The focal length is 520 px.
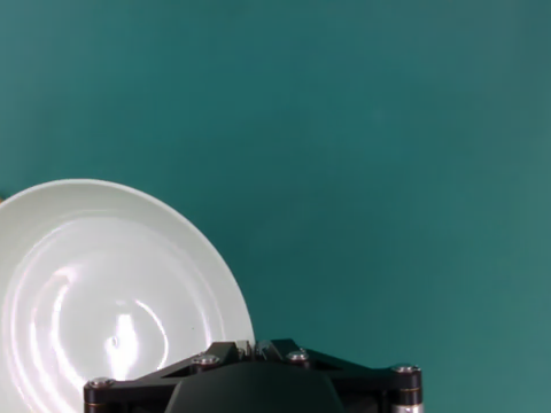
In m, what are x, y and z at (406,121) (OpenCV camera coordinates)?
(0.115, -0.075, 0.460)

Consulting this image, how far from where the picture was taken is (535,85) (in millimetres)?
472

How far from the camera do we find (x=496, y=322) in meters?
0.479

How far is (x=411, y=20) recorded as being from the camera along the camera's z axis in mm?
456

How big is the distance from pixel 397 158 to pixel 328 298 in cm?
13.8

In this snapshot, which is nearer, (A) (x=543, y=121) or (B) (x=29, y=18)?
(B) (x=29, y=18)

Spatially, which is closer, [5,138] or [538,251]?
[5,138]

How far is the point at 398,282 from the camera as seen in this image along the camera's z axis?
0.467 meters

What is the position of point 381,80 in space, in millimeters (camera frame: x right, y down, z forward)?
(92, -109, 456)

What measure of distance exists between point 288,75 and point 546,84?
23.2 centimetres

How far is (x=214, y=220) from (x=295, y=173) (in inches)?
3.21

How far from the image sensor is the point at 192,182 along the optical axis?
1.445 ft

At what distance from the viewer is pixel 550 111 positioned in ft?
1.559

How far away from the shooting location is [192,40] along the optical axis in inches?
17.11

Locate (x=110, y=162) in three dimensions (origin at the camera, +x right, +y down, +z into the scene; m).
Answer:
(-0.138, -0.037, 0.432)

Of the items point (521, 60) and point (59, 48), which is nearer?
point (59, 48)

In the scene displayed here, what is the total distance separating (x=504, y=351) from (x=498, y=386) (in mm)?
32

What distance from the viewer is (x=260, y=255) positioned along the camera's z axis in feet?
1.478

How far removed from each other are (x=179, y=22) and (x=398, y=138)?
0.695 ft

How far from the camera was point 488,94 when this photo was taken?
467mm

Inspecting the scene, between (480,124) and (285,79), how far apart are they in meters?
0.178
